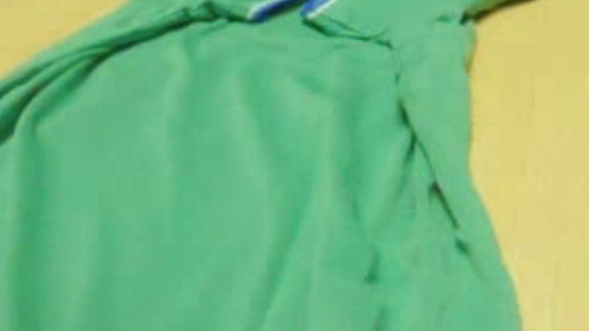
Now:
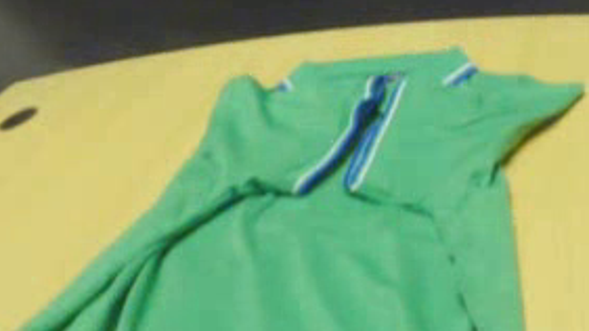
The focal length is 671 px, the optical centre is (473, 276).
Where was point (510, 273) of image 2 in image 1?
[462, 100]
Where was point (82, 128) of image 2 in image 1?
out of view
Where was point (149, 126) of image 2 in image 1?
out of view
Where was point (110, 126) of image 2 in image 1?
out of view
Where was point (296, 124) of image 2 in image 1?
out of view
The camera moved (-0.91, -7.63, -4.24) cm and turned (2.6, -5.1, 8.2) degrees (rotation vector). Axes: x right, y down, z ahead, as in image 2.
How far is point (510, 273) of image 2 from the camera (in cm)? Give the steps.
Match in image 1: (462, 100)
Lens distortion: too large to triangulate
Depth by eye ≈ 34.5 cm
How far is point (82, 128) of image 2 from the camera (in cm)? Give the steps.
Match in image 1: out of view, so can't triangulate
Depth by eye ≈ 57.1 cm
